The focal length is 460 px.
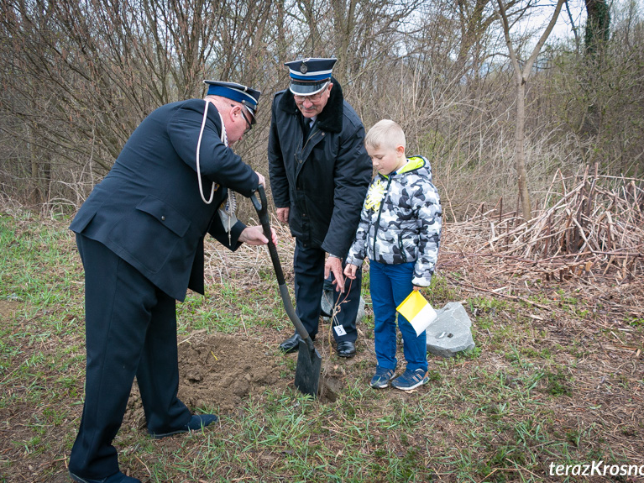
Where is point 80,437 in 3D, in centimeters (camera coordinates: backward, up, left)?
(-218, -94, 116)

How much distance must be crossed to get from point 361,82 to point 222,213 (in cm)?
670

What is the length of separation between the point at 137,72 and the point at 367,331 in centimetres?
482

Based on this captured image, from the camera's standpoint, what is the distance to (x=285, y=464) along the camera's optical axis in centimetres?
245

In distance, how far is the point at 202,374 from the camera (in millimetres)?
3247

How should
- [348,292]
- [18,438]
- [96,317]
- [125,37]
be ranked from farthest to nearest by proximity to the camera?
1. [125,37]
2. [348,292]
3. [18,438]
4. [96,317]

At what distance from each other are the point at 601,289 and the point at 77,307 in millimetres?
5034

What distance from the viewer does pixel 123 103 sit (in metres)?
6.58

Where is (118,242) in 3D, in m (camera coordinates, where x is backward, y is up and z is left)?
(-2.07, 0.00, 0.92)

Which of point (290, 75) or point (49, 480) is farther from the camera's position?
point (290, 75)

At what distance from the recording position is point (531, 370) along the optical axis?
3307 mm

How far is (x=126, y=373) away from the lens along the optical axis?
215 cm

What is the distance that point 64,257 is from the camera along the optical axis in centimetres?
570

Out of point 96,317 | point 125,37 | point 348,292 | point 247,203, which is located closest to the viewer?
point 96,317

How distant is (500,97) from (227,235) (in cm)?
802

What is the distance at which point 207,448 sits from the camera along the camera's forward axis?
8.36 feet

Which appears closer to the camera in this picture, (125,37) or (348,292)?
(348,292)

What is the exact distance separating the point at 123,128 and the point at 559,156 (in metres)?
7.95

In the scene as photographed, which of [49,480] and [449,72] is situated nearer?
[49,480]

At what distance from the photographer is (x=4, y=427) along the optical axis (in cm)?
276

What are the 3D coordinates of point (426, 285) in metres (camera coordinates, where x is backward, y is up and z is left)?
(-2.69, -0.25, -0.61)

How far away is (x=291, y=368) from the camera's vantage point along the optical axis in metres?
3.34

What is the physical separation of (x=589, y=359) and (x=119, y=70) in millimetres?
6247
